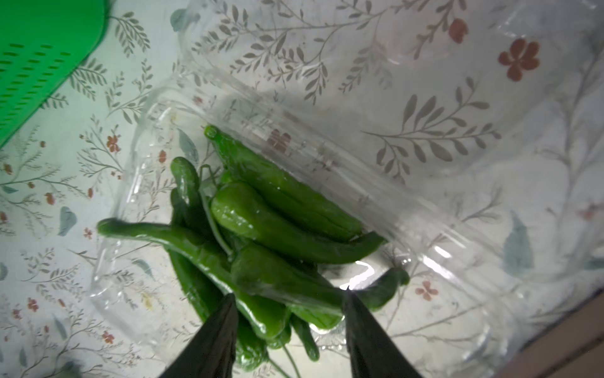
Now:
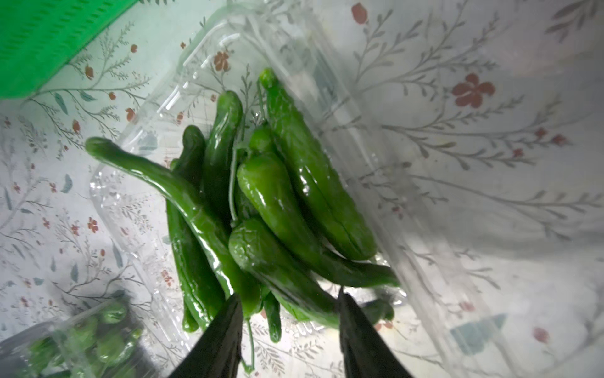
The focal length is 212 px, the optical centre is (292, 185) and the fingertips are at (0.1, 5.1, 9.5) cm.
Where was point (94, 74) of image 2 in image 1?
[13, 170]
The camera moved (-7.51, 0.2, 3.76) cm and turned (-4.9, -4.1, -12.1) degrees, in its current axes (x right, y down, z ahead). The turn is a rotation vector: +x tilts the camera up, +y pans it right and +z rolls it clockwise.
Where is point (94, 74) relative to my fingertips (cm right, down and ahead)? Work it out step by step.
In image 1: (13, 170)
Lens distortion: small
Without the rotation = (13, 170) rotated by (4.9, 4.1, 12.1) degrees = (56, 101)
Parallax in x = 56 − 94 = -38 px
Pixels from centre = 56 − 292 = -236 px
Depth = (focal length × move right − pixels from centre × move ahead) / parallax = (212 × (-7.51) − (-236) × 3.76) / (-38) = (-1592.12 − (-887.36)) / (-38) = -704.76 / (-38) = 18.5 cm
Right of the camera ≈ -17.3 cm
Down from the camera ≈ -9.0 cm
From the fingertips = (right, down, depth) − fingertips = (-17.3, -9.0, 18.5) − (0.1, 5.1, 9.5) = (-17.4, -14.1, 9.0) cm
Between the fingers? no
